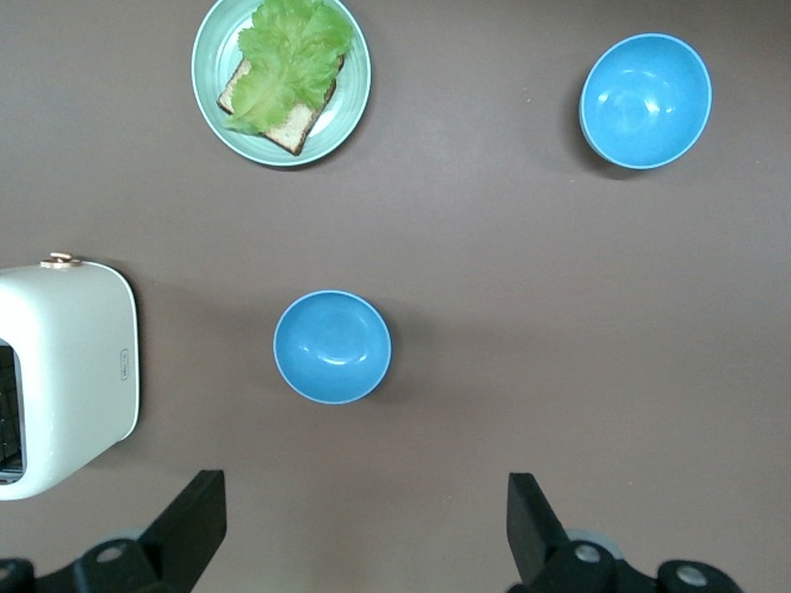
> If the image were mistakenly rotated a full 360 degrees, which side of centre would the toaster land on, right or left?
left
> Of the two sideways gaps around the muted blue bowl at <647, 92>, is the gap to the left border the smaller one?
no
